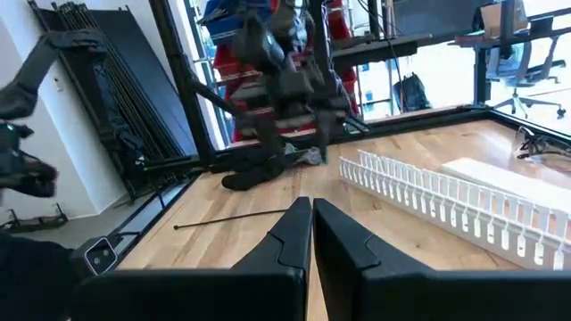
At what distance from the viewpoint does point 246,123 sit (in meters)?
0.437

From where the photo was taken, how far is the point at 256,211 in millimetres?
491

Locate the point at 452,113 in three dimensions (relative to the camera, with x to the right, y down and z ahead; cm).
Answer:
(40.7, -11.8, 70.4)

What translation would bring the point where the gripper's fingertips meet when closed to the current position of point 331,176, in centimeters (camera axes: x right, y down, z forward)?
(7.6, 1.0, 44.3)

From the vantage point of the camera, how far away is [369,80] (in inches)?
113.61

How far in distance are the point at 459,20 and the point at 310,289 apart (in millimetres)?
2538

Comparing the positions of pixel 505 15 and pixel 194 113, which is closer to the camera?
pixel 194 113

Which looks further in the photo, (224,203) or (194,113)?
(194,113)

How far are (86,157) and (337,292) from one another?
3425mm

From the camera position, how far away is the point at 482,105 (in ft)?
2.326

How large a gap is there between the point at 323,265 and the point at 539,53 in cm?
267.8

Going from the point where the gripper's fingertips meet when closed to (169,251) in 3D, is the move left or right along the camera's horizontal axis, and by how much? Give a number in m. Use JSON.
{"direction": "left", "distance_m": 0.186}

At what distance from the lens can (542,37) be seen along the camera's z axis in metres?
1.862

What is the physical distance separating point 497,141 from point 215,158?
2.051ft

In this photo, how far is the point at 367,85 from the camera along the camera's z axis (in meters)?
2.908

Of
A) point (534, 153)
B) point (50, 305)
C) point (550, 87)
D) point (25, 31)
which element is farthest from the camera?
point (550, 87)

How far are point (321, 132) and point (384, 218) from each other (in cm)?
15.3

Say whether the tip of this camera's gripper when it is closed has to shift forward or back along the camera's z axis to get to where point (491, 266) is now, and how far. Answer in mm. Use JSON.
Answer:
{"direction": "forward", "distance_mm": 174}

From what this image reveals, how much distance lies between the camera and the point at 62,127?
103.42 inches

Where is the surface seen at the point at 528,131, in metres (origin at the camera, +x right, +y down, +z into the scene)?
(0.418, -0.052, 0.495)

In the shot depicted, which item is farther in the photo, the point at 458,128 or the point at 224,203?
the point at 458,128

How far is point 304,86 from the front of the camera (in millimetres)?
426

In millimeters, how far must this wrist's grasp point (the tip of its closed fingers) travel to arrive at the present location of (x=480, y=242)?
290

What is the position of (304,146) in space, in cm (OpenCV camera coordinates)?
(4.6, -3.7, 71.6)

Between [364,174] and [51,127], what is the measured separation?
308.4 cm

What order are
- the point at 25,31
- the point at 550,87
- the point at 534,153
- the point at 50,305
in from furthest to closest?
the point at 550,87, the point at 25,31, the point at 50,305, the point at 534,153

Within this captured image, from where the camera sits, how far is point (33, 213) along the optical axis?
299.4 cm
